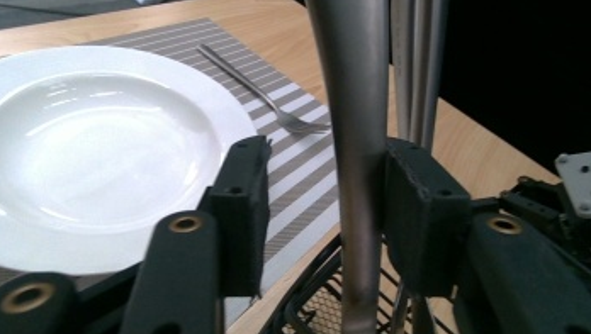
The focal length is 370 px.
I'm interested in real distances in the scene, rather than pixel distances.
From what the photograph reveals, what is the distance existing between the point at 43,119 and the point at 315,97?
255mm

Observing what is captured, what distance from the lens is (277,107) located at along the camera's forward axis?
1.238 ft

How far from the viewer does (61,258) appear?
0.192 m

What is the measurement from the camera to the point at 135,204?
0.831 ft

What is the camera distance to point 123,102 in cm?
30.7

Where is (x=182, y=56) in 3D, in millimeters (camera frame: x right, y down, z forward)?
(-120, -118, 397)

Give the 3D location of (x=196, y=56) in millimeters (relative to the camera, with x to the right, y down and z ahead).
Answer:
(-108, -120, 403)

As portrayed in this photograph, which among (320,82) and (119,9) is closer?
(320,82)

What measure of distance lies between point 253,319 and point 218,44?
0.318 meters

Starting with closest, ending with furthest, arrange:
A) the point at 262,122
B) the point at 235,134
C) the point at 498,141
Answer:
the point at 235,134, the point at 262,122, the point at 498,141

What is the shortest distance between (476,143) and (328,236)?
26.2 cm

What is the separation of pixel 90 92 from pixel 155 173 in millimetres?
91

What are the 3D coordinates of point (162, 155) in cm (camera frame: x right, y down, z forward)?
(-10.4, -0.9, 28.8)

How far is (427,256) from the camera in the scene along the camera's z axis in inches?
3.06

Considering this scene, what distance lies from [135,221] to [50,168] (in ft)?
0.235

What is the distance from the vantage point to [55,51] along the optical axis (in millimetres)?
294

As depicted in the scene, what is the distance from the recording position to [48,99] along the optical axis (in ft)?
0.914

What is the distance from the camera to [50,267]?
7.27 inches

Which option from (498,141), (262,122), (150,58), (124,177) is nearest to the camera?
(124,177)

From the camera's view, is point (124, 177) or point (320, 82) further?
point (320, 82)

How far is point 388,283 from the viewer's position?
27.6cm

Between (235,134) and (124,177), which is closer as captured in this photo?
(124,177)

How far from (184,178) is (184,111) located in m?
0.066
